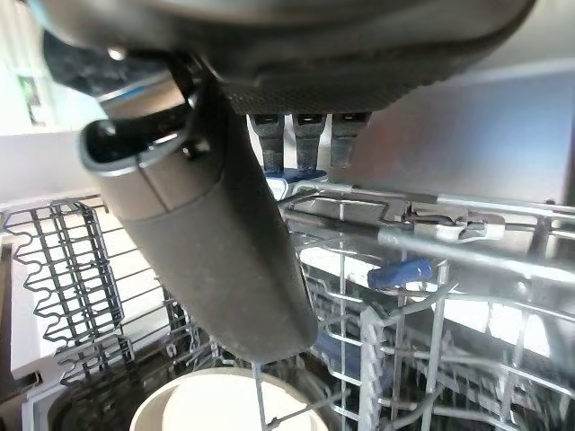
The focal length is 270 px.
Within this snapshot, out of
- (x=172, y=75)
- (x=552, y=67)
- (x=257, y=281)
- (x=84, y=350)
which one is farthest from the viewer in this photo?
(x=84, y=350)

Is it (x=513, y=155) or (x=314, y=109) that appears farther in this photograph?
(x=513, y=155)

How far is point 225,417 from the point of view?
282mm

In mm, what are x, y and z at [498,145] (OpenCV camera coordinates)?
(140, -52, 181)

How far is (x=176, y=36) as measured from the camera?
0.148ft

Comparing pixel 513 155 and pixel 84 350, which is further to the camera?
pixel 84 350

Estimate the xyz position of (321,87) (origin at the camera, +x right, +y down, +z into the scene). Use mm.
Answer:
(8, -30, 60)

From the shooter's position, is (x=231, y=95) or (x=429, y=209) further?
(x=429, y=209)

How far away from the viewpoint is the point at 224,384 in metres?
0.267

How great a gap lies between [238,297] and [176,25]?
5.9 cm

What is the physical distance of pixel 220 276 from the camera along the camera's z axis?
6.6cm

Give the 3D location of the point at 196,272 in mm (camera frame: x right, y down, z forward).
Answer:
(-22, 12, 65)

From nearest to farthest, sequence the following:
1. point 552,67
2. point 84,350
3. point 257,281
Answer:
point 257,281
point 552,67
point 84,350

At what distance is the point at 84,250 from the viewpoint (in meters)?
0.412

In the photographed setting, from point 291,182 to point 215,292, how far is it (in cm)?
10.2

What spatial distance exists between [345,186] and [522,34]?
13.3 centimetres

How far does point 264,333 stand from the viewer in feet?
0.276

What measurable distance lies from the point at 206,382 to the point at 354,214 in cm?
22.9

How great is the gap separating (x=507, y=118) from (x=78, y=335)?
558 mm

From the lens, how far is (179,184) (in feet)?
0.169

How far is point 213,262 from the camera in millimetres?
63

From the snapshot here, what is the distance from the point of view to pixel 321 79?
57mm
